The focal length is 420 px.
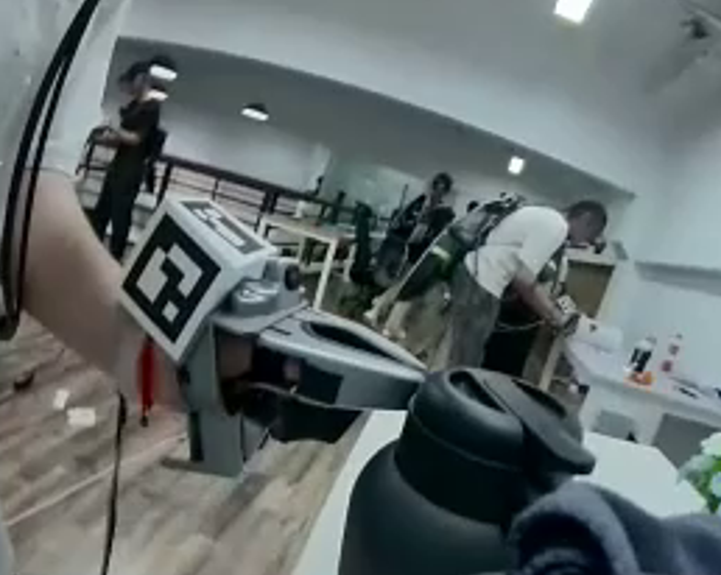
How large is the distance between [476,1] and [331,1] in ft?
5.028

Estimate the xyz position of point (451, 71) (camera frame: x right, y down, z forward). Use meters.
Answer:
(0.766, -2.242, 4.252)

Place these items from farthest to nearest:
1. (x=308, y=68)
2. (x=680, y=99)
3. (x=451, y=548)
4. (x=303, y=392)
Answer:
(x=308, y=68), (x=680, y=99), (x=303, y=392), (x=451, y=548)

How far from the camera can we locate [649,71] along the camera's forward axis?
11.222ft

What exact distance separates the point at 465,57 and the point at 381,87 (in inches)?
35.74

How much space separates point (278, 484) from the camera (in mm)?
1636

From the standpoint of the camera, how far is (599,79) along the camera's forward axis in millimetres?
3729

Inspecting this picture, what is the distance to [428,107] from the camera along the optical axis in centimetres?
438.4

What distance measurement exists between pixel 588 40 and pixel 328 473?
14.204 ft

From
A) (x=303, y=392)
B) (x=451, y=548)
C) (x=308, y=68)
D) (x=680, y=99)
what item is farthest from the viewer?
(x=308, y=68)

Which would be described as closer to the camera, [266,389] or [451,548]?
[451,548]

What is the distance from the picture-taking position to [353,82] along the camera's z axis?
4.617 m

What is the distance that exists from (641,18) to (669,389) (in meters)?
3.167

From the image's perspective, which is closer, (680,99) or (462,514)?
(462,514)

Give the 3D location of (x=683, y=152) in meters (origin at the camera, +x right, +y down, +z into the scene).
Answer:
(2.902, -1.484, 3.232)

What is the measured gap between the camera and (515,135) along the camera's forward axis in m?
4.123

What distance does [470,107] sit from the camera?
4.236 m

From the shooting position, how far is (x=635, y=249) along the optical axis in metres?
3.741

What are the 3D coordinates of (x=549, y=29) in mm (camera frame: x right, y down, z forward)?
(1633, -2730, 3827)

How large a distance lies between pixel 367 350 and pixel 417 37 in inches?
190.45

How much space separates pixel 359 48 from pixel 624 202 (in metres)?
3.319

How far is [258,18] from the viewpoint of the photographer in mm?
4820
